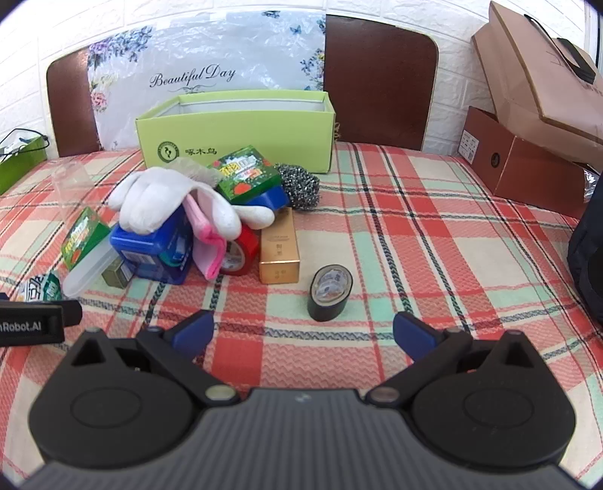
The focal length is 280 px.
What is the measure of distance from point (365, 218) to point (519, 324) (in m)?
0.204

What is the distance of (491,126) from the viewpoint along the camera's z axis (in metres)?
0.366

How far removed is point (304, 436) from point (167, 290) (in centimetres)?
20.4

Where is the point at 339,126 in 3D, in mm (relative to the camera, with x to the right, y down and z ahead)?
(68, -223, 488)

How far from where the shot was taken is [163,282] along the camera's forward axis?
22.0cm

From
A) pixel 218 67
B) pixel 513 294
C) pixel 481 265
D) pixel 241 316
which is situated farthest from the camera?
pixel 218 67

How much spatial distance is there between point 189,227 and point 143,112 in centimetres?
41.1

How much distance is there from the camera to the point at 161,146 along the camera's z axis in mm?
347

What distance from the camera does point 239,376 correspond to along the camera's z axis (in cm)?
16.5

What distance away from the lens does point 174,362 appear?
6.7cm

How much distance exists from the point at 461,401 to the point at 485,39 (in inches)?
22.78

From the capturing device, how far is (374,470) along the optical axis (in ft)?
0.115

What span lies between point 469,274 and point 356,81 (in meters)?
0.379

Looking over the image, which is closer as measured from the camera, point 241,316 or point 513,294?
point 241,316

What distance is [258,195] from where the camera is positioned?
28.0 centimetres

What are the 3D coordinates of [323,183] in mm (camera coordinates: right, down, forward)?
(28, -84, 368)

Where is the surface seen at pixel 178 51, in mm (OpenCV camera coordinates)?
(-225, -352, 381)

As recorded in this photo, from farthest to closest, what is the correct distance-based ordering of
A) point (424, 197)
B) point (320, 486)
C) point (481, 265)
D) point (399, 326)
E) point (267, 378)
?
1. point (424, 197)
2. point (481, 265)
3. point (267, 378)
4. point (399, 326)
5. point (320, 486)

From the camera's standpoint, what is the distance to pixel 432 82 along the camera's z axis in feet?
1.386

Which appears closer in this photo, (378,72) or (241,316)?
(241,316)

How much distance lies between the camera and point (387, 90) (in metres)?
0.440

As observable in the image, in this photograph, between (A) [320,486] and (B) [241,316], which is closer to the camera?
(A) [320,486]

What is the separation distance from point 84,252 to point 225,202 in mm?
159
